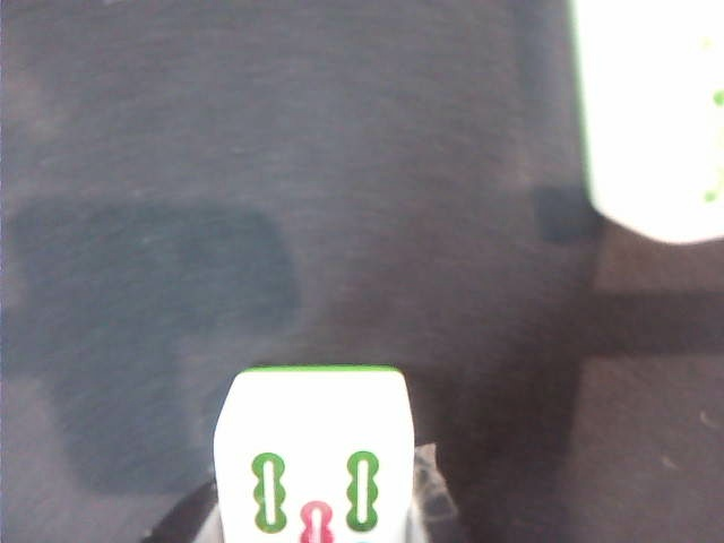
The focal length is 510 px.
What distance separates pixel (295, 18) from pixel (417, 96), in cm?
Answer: Roughly 2.3 centimetres
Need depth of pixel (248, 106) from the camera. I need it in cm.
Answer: Roughly 8.7 centimetres
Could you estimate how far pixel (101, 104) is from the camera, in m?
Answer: Roughly 0.086 metres
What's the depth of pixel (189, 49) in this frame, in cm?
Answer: Roughly 8.4 centimetres
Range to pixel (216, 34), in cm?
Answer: Roughly 8.4 centimetres
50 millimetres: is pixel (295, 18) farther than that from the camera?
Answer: Yes
